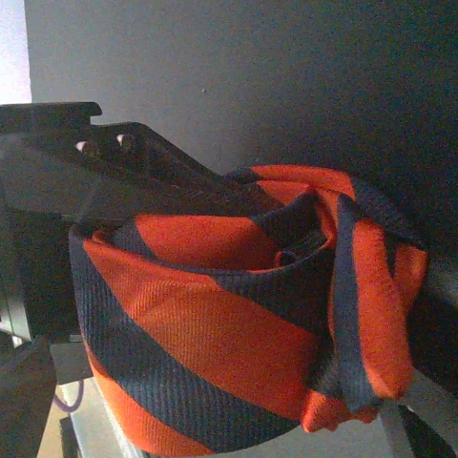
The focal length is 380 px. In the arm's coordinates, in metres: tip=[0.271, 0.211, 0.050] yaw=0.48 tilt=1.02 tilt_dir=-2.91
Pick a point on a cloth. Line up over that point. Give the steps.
Cloth: pixel (236, 331)
Spot straight below the gripper: (214, 360)
Gap right in the image ~ 0.012 m
Gap up in the image ~ 0.015 m
Image right, in the arm's axes = (cos(yaw), sin(yaw)) = (cos(0.48), sin(0.48)) = (0.887, 0.462)
Image up, in the arm's axes = (-sin(yaw), cos(yaw)) = (-0.462, 0.887)
Move = gap right * image right + gap up * image up = 0.012 * (0.887, 0.462) + 0.015 * (-0.462, 0.887) = (0.004, 0.019) m
Goal = tip + move = (0.271, 0.211) + (0.004, 0.019) = (0.275, 0.230) m
Length of the move = sqrt(0.004**2 + 0.019**2) = 0.019 m
Lined up already (within 0.02 m)? 0.019 < 0.02, so yes
